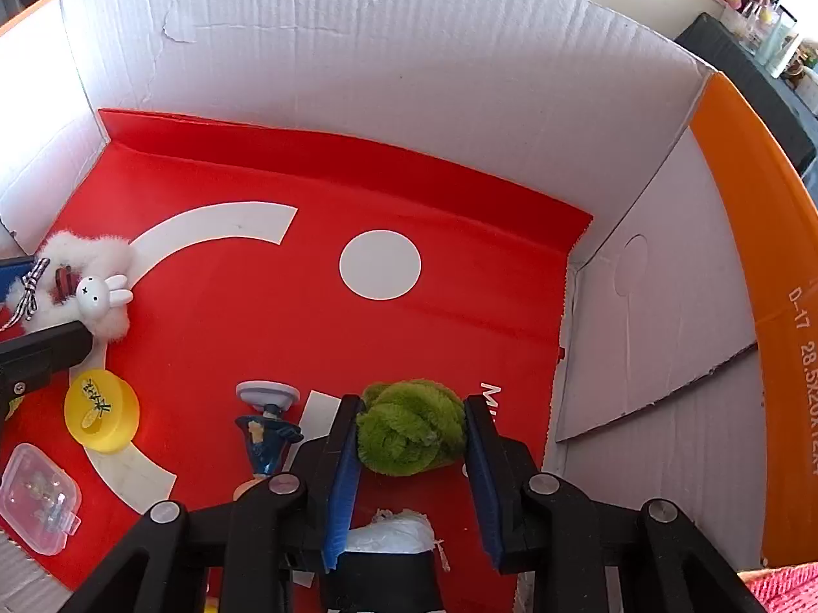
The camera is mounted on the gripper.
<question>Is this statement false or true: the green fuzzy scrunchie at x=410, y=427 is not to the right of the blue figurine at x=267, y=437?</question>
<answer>false</answer>
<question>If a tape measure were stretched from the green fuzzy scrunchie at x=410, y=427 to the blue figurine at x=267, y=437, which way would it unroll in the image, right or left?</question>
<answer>left</answer>
